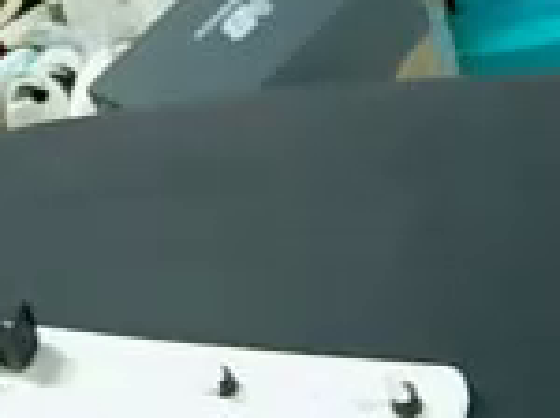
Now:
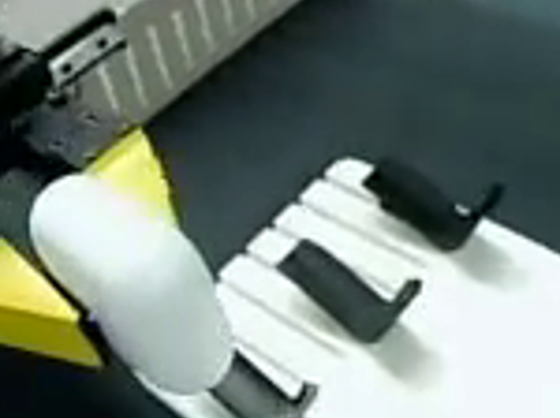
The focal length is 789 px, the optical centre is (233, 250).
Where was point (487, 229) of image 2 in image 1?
[50, 337]
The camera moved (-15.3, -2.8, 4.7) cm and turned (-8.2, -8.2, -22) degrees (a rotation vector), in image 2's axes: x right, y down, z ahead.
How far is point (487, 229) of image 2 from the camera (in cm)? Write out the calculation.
Same point in image 1: (50, 337)
Lens distortion: too large to triangulate
Estimated depth ≈ 35.5 cm
